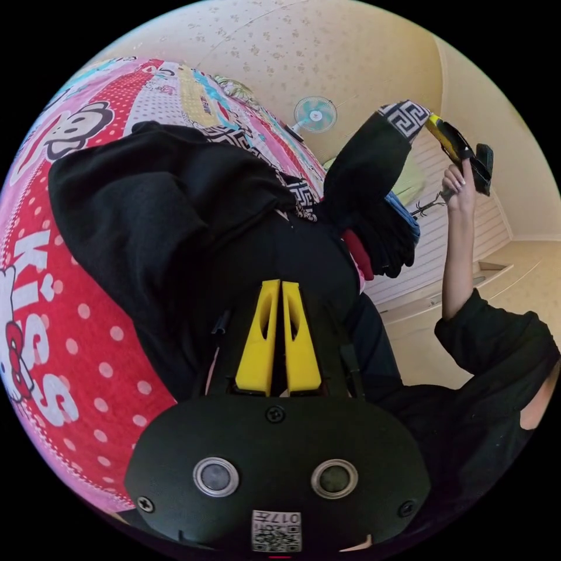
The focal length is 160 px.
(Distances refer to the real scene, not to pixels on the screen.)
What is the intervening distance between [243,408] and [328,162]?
2.53 m

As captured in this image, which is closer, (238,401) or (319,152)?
(238,401)

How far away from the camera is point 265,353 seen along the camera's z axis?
73 mm

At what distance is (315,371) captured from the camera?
2.57 inches

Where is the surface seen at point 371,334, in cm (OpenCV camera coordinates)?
(28.7, 16.1, 48.5)

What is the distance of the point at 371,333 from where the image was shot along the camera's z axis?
48.8 centimetres

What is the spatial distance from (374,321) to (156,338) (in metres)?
0.59

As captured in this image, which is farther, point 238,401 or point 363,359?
point 363,359

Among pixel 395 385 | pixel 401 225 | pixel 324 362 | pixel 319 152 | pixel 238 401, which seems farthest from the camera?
pixel 319 152

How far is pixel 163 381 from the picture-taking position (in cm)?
6.9

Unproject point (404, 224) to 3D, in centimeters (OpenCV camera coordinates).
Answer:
(44.1, -22.2, 48.3)

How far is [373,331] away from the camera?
491 mm

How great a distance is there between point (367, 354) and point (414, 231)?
46.9cm

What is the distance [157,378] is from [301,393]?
0.264ft

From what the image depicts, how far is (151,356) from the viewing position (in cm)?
6.9

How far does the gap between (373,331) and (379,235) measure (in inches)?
13.64

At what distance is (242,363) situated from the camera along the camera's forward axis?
0.07 m

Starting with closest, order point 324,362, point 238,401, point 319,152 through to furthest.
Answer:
point 238,401
point 324,362
point 319,152

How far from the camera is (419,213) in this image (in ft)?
5.54

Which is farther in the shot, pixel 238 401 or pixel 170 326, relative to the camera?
pixel 170 326

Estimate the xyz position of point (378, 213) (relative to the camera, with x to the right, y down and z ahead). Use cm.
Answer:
(35.2, -26.7, 51.9)

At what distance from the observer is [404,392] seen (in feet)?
1.03
